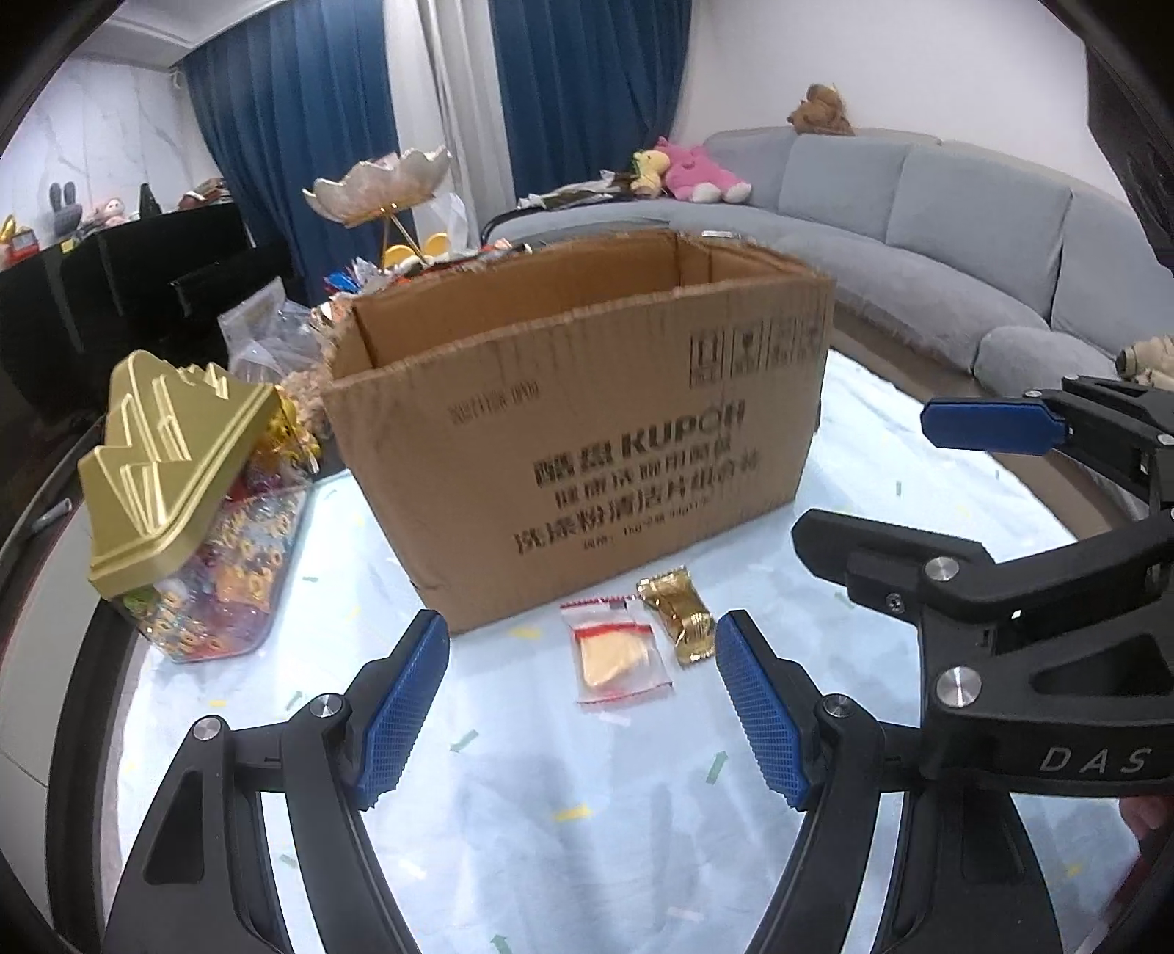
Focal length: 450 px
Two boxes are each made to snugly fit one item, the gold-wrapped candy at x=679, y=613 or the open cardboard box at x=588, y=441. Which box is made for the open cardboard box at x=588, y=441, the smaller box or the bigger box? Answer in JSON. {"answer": "the bigger box"}
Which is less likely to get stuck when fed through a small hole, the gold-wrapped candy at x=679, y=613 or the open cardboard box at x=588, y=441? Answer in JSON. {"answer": "the gold-wrapped candy"}
